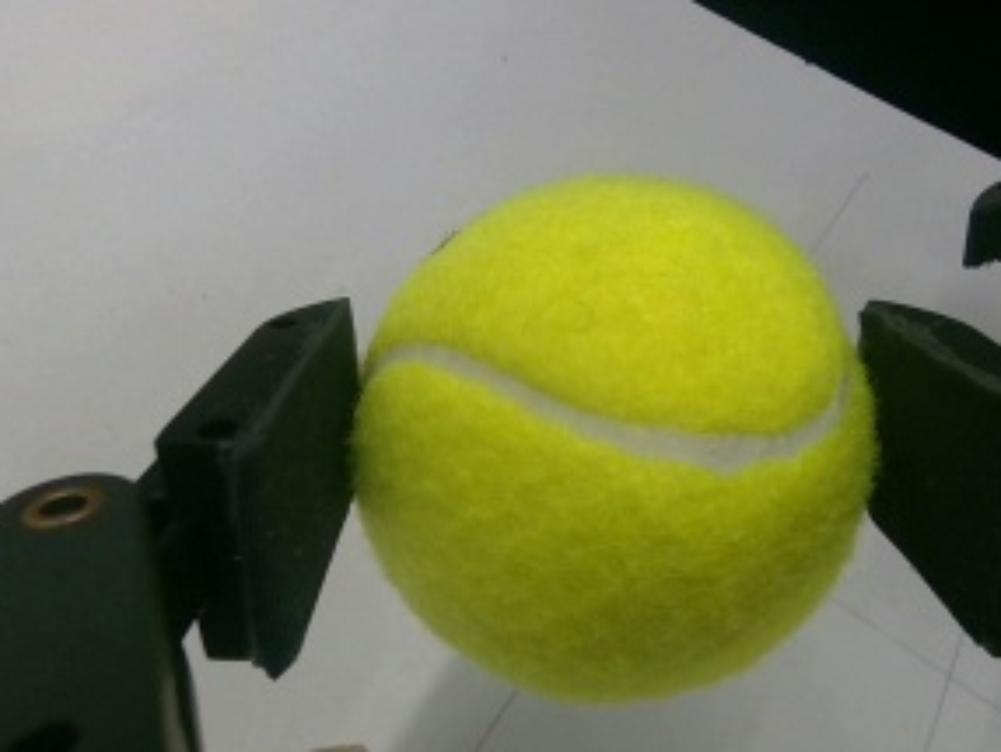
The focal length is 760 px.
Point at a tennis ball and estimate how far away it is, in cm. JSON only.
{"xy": [614, 442], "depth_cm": 6.5}
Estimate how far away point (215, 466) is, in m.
0.068
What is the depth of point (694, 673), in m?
0.078
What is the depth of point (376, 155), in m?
0.268
